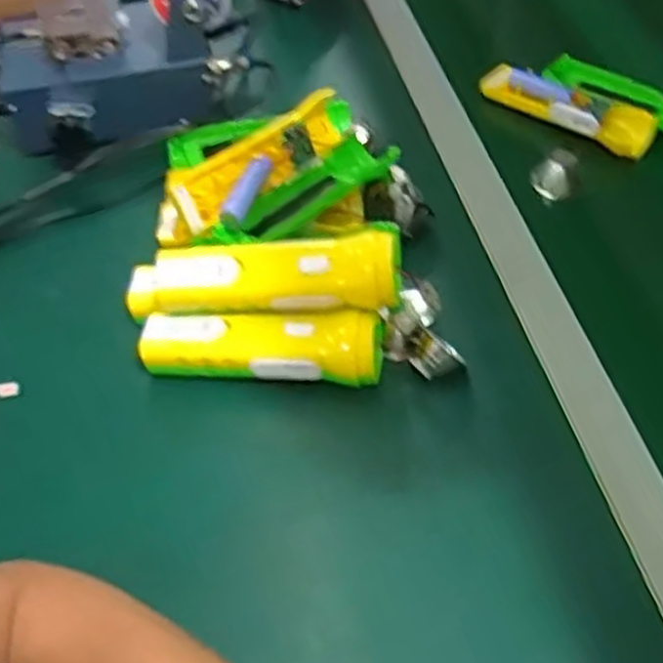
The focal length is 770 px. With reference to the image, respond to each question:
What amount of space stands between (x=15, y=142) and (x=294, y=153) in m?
0.276

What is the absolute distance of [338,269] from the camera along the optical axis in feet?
1.662

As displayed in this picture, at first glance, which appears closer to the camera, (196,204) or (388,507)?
(388,507)

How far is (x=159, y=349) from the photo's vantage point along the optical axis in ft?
1.777

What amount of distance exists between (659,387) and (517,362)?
0.594 m

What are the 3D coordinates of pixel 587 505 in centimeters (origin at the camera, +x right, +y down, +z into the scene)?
(15.8, 10.8, 46.8)

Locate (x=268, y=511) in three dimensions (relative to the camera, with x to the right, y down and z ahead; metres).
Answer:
(-0.042, 0.120, 0.516)

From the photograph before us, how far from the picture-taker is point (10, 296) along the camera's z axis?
61.3cm

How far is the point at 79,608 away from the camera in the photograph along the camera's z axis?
0.366m

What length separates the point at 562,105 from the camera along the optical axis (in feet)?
2.299

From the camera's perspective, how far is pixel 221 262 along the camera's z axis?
20.53 inches

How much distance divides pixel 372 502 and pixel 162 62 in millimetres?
433

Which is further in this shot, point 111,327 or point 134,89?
point 134,89

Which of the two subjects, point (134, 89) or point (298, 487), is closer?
point (298, 487)

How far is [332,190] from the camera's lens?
23.98 inches

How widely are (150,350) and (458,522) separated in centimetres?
24.1

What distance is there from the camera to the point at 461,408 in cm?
52.4

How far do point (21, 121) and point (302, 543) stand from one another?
45.9cm

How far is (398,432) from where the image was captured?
1.737ft

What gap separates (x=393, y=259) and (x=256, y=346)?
11.0 centimetres

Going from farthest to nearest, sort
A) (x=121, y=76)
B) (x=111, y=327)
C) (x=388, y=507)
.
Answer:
(x=121, y=76) → (x=111, y=327) → (x=388, y=507)

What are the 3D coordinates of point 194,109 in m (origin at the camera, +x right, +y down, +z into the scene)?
(-0.124, -0.201, 0.718)

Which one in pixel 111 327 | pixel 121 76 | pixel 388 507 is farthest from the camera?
pixel 121 76
